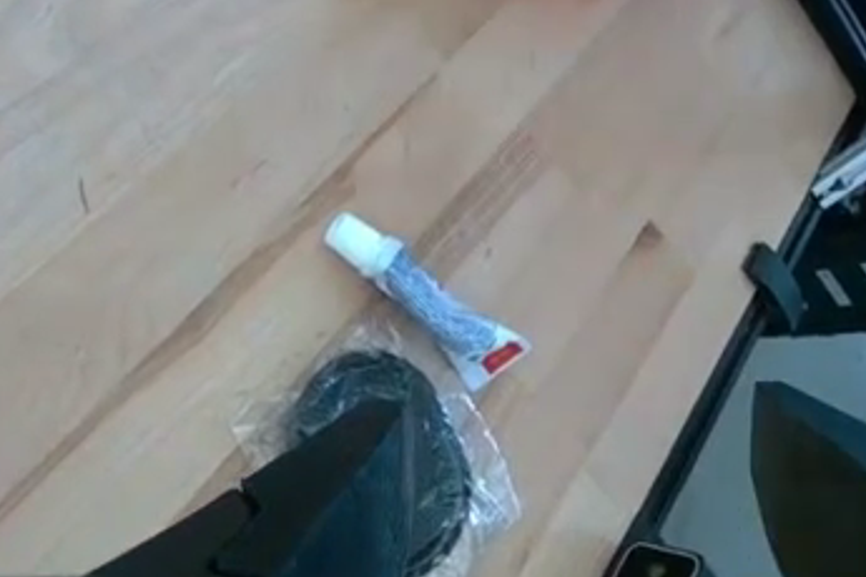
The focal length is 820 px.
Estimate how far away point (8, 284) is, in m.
0.271
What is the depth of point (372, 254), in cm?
33.2
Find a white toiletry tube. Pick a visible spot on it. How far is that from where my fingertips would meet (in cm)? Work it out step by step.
Where the fingertips would meet: pixel (578, 411), depth: about 11.0 cm
White toiletry tube: pixel (483, 347), depth: about 35.2 cm
Ahead = object depth - fingertip depth = 35.2 - 11.0 = 24.2 cm
Right of the fingertips: about -1.9 cm
Down from the fingertips: about 1.5 cm
Straight-line distance = sqrt(ahead^2 + right^2 + down^2) = sqrt(24.2^2 + (-1.9)^2 + 1.5^2) = 24.3 cm
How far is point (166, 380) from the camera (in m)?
0.296
